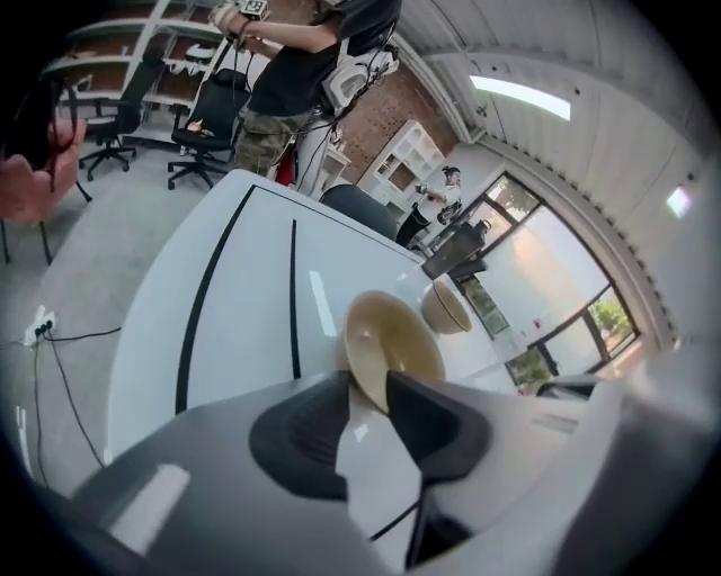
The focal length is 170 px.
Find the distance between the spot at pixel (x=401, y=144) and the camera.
234.6 cm
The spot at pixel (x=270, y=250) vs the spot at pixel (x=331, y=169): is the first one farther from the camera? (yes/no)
no
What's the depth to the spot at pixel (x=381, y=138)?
240.2 cm
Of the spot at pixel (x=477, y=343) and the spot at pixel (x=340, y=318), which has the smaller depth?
the spot at pixel (x=340, y=318)
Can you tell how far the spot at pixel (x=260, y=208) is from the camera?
21.1 cm
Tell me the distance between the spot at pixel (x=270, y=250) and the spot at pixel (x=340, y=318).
11.5 cm
